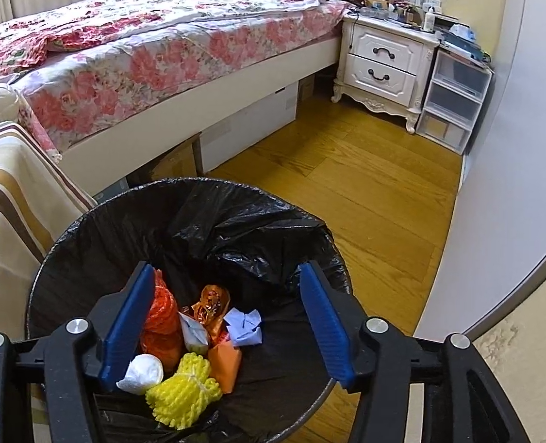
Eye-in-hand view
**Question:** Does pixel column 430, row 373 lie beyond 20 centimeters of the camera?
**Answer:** nope

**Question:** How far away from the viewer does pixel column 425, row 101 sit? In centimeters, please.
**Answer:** 137.2 centimeters

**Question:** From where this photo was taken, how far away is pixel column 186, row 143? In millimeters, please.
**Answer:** 966 millimeters

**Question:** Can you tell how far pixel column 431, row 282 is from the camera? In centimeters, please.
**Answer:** 88.6 centimeters

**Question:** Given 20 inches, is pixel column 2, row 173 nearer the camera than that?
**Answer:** yep

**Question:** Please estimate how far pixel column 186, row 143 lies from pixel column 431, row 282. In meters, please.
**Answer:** 0.956 meters

